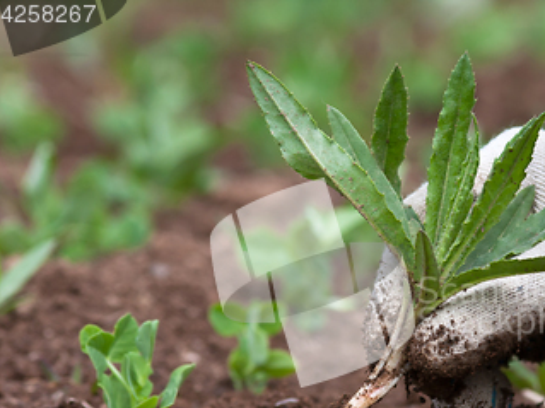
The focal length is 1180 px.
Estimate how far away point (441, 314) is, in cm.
47.3
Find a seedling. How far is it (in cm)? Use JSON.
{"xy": [450, 205], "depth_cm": 48.3}
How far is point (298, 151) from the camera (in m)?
0.466
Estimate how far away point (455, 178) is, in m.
0.484
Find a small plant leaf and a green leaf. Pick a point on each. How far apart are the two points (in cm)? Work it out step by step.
Small plant leaf: pixel (328, 161), depth ~ 45.9 cm
Green leaf: pixel (540, 265), depth ~ 44.6 cm
Offset in the image plane ~ 9.1 cm
Depth offset = 45.9 - 44.6 = 1.3 cm
Total distance = sqrt(offset in the image plane**2 + depth offset**2) = sqrt(9.1**2 + 1.3**2) = 9.2 cm
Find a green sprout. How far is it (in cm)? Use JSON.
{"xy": [130, 374], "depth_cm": 49.9}
